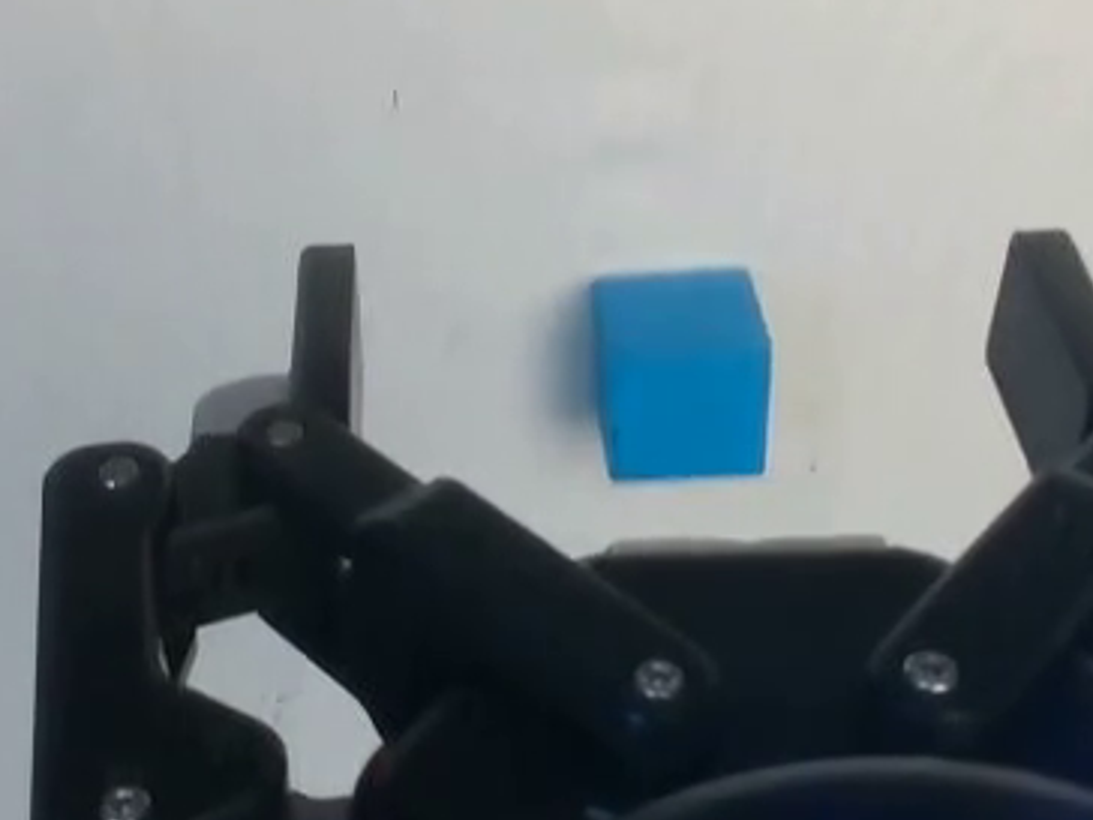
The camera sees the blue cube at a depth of 55.8 centimeters.
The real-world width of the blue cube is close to 5.3 centimeters.
